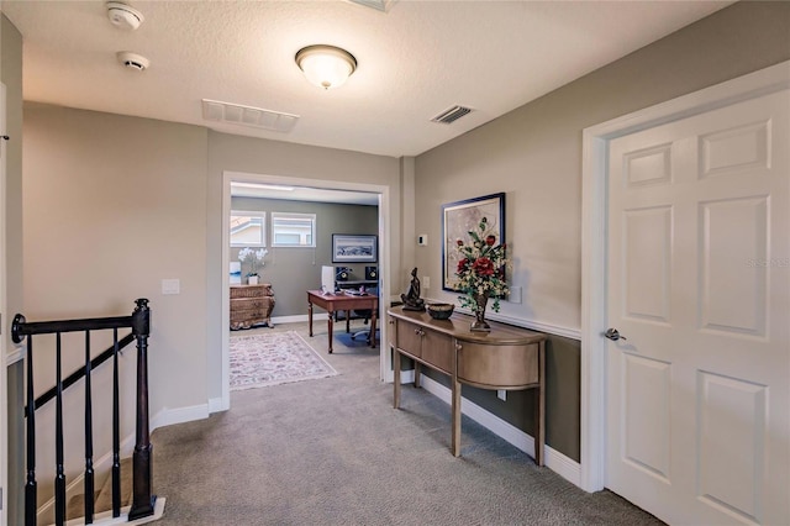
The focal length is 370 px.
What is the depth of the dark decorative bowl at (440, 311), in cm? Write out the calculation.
Edges: (426, 309), (453, 311)
True size ≈ 22.4 cm
Size in the image = √((453 - 426)² + (311 - 309)²) = 27 px
Distance from the camera = focal length · true size / size in the image = 370 · 22.4 / 27 = 307.0 cm
